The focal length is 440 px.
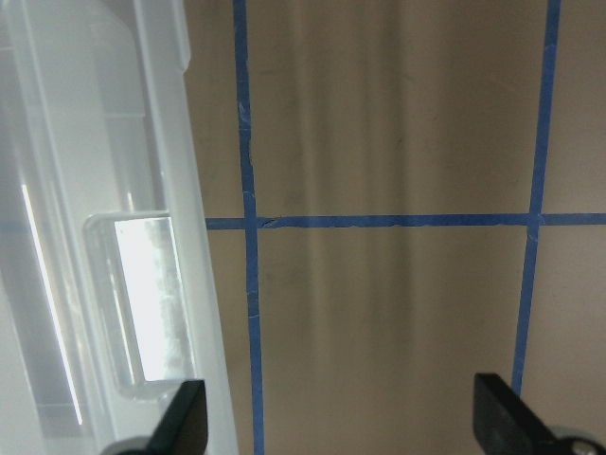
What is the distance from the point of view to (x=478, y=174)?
1.183 feet

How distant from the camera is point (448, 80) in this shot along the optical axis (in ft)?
1.129

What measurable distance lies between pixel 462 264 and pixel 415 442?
0.179 meters

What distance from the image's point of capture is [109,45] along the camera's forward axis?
0.336 meters

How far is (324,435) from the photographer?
1.367 ft

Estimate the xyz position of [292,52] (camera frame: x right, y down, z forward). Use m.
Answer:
(-0.010, -0.135, 0.340)

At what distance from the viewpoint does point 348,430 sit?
1.362ft

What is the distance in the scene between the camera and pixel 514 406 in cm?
12.1

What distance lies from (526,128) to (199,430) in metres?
0.334

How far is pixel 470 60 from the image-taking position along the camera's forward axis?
0.341 m

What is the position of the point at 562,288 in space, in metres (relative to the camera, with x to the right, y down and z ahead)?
(0.224, 0.053, 0.382)

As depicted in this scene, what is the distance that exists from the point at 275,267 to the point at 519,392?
0.833 ft

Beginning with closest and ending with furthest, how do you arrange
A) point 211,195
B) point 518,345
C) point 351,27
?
point 351,27 → point 211,195 → point 518,345

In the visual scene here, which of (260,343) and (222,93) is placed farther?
(260,343)

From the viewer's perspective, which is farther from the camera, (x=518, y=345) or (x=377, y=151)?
(x=518, y=345)

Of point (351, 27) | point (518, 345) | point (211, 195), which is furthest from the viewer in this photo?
point (518, 345)

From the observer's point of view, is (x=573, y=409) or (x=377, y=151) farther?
(x=573, y=409)

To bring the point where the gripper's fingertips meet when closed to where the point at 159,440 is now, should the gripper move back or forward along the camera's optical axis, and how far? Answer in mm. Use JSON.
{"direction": "back", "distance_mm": 50}

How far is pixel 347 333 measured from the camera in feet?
1.288

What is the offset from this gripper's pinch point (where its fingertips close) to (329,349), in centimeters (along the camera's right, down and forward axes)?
(1.1, 5.2, 23.6)

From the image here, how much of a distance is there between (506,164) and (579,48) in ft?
0.333

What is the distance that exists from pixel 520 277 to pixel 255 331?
0.236m

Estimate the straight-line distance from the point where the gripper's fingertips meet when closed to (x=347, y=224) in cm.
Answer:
22.0

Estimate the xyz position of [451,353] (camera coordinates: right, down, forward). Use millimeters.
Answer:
(132, 113, 396)

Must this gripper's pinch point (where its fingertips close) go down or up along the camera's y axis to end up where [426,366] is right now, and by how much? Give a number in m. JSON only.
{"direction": "down", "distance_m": 0.068}

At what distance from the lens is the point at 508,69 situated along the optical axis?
0.342m

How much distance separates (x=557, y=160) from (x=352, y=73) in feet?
0.593
